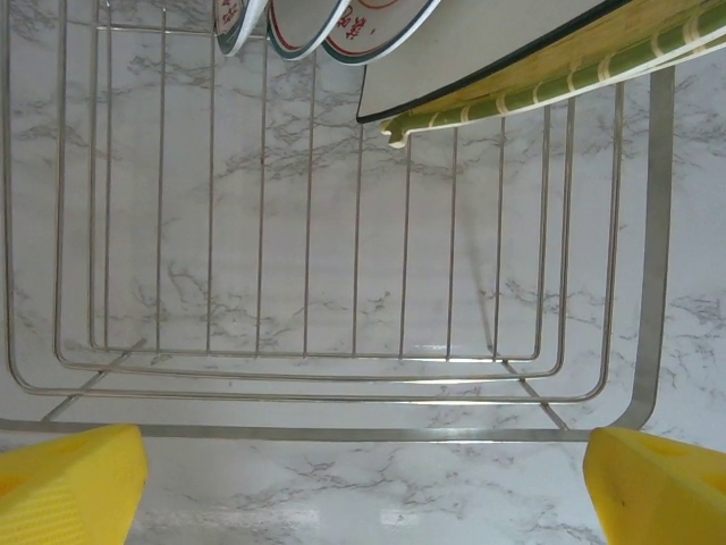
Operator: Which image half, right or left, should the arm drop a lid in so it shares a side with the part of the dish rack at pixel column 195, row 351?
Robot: left
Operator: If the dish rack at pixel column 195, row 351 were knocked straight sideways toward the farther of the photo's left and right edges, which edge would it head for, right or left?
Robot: right
